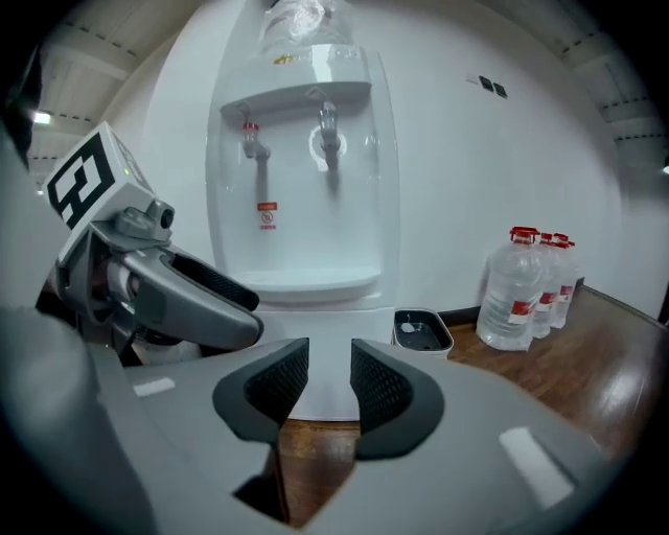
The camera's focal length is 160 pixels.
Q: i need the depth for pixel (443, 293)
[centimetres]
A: About 63 cm
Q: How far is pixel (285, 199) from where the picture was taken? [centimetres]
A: About 23 cm
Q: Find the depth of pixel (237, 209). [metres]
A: About 0.23 m
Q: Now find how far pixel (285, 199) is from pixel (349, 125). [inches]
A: About 6 in
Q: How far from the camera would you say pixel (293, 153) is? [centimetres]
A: About 21 cm
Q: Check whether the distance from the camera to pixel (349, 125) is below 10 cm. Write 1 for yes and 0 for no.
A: 0
